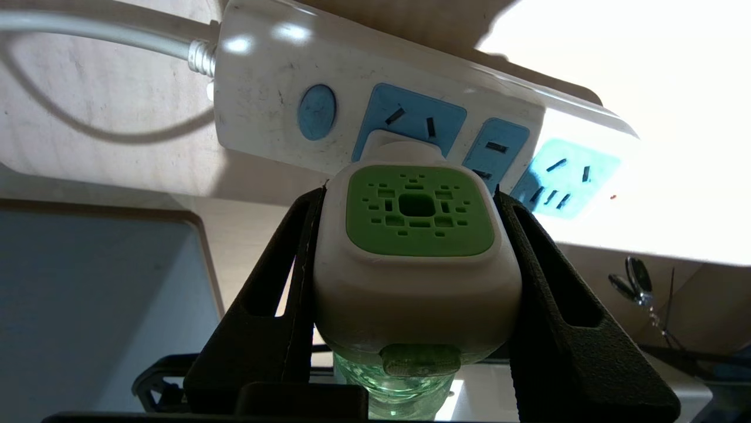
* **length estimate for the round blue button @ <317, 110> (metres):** 0.020
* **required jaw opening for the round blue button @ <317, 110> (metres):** 0.013
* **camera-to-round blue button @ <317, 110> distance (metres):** 0.136
